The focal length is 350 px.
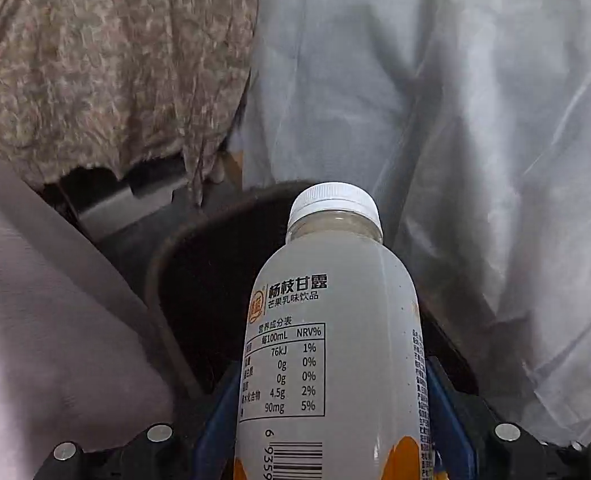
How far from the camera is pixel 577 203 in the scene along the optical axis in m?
0.184

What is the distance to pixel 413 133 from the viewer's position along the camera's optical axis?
1.087 ft

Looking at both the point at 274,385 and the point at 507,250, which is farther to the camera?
the point at 507,250

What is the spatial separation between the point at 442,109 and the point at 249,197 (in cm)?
19.0

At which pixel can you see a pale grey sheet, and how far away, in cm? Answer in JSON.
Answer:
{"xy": [532, 123], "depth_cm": 20.1}

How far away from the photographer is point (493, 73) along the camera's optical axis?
8.23 inches

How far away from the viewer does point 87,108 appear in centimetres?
54.3

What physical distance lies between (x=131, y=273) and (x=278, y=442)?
86.4 centimetres

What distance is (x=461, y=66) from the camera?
222mm

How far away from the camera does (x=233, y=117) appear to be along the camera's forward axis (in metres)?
0.793

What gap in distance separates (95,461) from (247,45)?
765 mm

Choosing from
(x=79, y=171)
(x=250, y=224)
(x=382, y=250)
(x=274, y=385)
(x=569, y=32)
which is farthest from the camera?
(x=79, y=171)

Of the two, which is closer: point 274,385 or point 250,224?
point 274,385

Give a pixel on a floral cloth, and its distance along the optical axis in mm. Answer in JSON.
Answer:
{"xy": [106, 43], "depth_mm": 471}

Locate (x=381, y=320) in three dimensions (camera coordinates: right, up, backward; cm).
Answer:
(2.4, -2.2, -9.4)

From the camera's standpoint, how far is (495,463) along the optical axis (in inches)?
2.29

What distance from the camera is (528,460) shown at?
0.168 feet

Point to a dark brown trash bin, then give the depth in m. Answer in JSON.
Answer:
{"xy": [174, 281], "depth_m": 0.305}

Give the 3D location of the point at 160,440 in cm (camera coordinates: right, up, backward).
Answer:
(-3.4, -4.7, -6.9)

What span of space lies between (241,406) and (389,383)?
4.4cm
